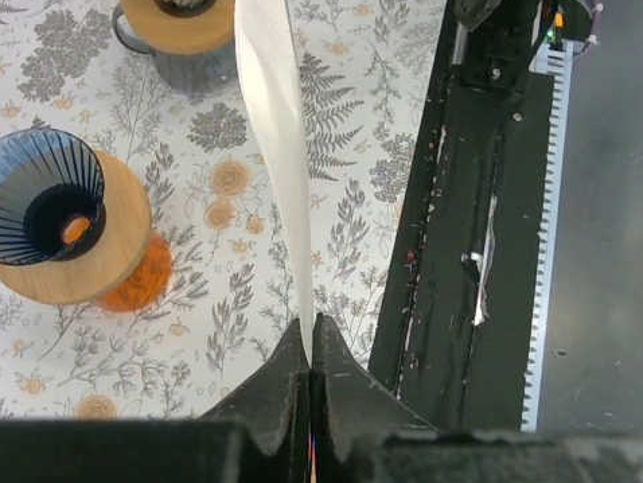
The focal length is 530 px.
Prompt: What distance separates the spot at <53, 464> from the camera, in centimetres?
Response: The camera is 3.2 cm from the spot at <53, 464>.

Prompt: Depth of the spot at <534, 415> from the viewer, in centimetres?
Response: Somewhere near 46.9 cm.

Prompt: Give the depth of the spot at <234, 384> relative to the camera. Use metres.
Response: Roughly 0.481 m from the viewpoint.

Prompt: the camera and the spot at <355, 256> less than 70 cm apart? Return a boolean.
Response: True

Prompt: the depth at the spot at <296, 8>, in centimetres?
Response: About 61.0 cm.

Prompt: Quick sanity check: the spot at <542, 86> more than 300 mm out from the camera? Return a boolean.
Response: True

